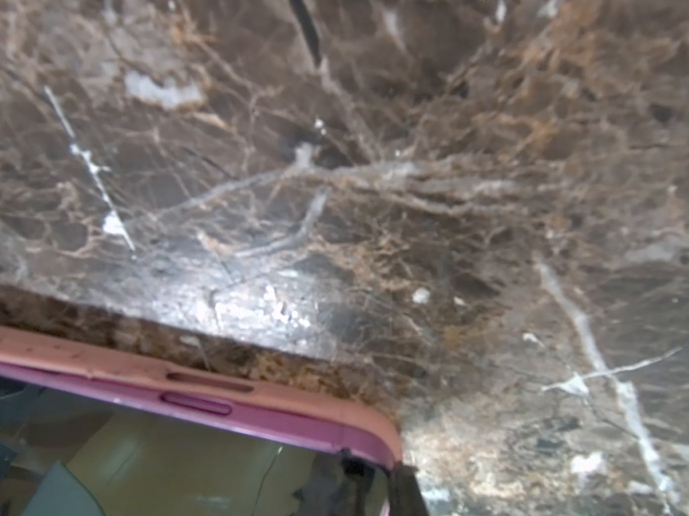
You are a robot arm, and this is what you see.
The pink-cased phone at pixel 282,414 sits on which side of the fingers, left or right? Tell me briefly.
The lateral correction needed for the pink-cased phone at pixel 282,414 is to the left.
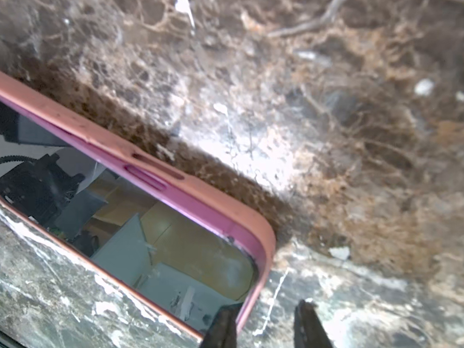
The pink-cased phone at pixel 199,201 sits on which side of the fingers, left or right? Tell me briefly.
The lateral correction needed for the pink-cased phone at pixel 199,201 is to the left.
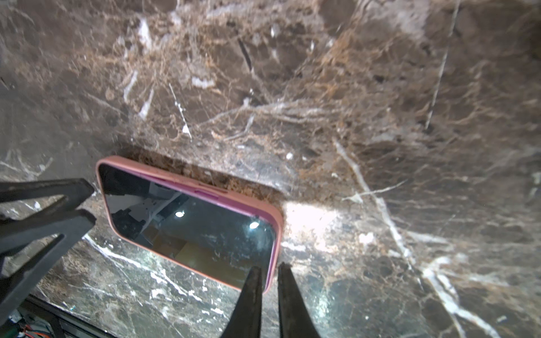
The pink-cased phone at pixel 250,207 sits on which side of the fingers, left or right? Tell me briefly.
The lateral correction needed for the pink-cased phone at pixel 250,207 is to the left.
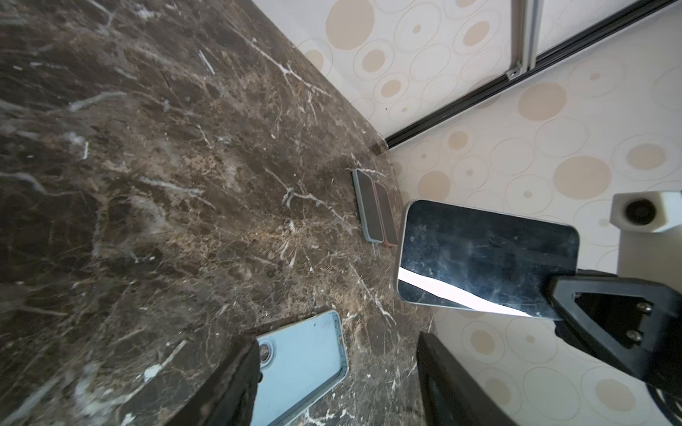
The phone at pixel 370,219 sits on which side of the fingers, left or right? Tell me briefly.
The lateral correction needed for the phone at pixel 370,219 is to the right.
